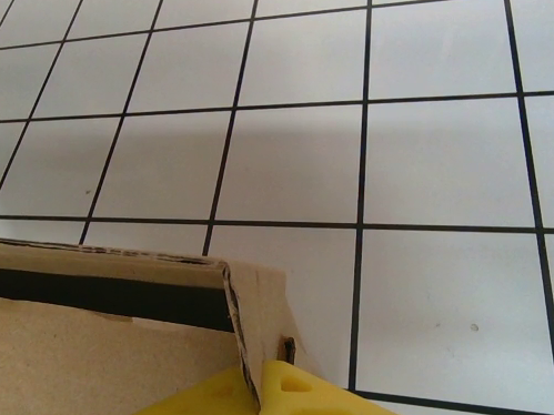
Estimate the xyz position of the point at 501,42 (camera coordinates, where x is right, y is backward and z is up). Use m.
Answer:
(0.159, -0.328, 0.117)

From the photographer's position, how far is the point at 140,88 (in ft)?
1.251

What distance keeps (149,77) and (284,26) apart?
12.5cm

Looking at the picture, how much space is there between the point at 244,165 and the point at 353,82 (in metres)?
0.104

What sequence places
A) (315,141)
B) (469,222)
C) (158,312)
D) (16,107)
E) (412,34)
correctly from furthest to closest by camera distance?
1. (16,107)
2. (412,34)
3. (315,141)
4. (469,222)
5. (158,312)

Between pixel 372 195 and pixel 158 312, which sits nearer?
pixel 158 312

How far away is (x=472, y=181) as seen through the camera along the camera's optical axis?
281 mm

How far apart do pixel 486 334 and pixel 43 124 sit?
1.253 feet

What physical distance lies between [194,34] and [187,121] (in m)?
0.100

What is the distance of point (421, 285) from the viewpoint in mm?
255

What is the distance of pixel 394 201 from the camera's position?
284 mm

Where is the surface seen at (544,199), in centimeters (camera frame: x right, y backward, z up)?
(15.6, -26.7, 0.5)

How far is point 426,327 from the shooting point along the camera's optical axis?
9.58 inches

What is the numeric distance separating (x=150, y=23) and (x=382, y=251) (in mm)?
314

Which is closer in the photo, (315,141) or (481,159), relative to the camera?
(481,159)

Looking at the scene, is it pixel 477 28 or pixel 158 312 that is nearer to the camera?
pixel 158 312

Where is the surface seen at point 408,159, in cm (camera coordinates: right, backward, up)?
(8.6, -29.7, 3.2)

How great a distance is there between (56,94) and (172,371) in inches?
14.96

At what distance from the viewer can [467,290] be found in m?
0.249

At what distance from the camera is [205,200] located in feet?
1.024

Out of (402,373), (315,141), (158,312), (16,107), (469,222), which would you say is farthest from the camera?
(16,107)

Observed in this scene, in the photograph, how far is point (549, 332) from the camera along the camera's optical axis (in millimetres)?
232

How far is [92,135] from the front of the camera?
36.5 cm
